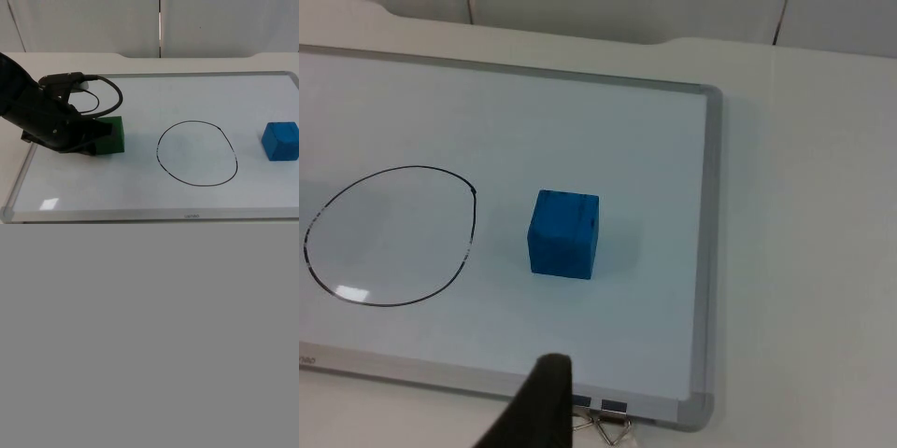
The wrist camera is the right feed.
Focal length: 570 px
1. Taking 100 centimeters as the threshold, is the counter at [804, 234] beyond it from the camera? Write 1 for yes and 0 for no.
0
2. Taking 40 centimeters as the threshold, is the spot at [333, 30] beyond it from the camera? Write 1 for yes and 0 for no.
1
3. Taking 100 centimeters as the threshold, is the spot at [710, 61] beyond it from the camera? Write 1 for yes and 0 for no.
0
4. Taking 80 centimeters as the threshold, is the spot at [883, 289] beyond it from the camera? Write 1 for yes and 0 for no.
0
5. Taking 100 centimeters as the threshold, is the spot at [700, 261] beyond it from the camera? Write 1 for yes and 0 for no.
0
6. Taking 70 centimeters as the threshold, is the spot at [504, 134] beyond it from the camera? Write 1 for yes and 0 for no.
0
